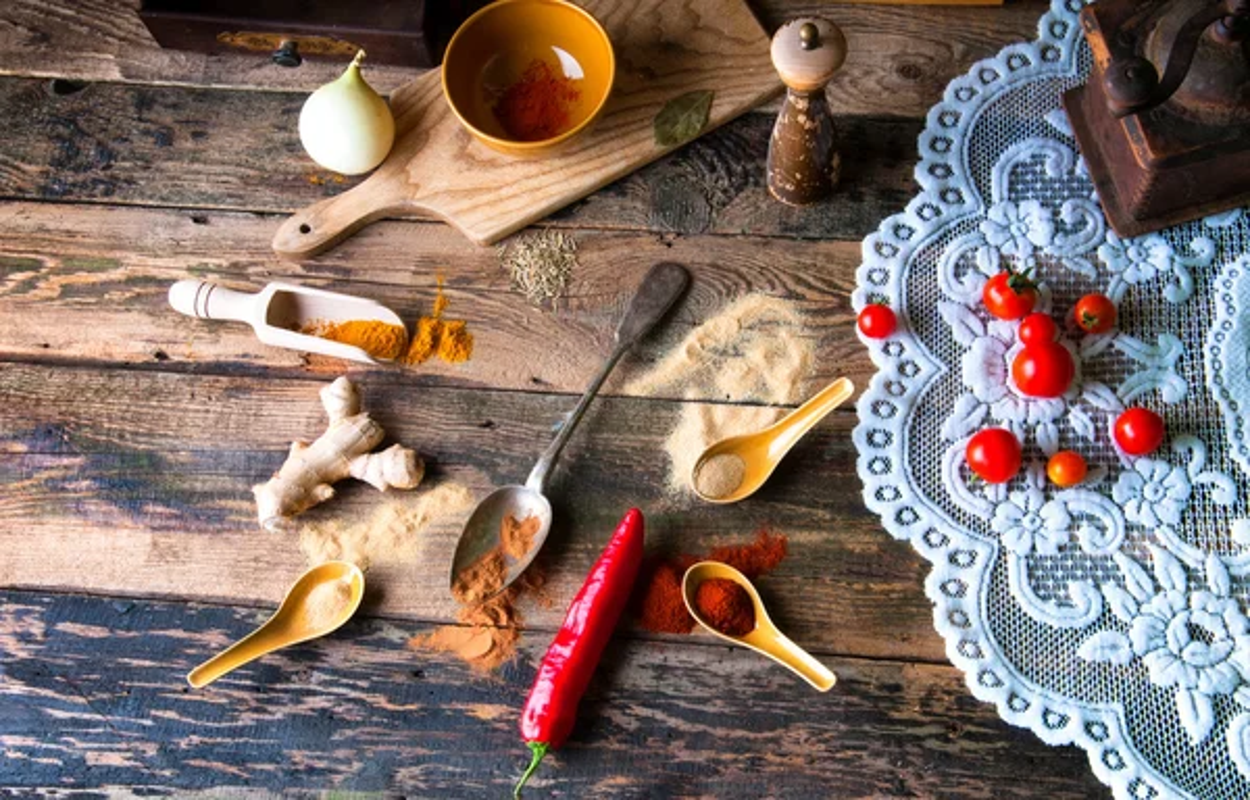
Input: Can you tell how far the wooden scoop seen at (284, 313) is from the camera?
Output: Approximately 91.0 centimeters.
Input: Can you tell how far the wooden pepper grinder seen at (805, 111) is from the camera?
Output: Approximately 87.6 centimeters.
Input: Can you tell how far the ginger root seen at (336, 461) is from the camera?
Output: Approximately 88.4 centimeters.
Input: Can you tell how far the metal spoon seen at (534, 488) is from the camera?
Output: Approximately 88.4 centimeters.
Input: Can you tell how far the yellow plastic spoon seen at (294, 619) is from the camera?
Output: Approximately 87.3 centimeters.
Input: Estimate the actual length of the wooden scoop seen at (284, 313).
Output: Approximately 13.2 centimeters.
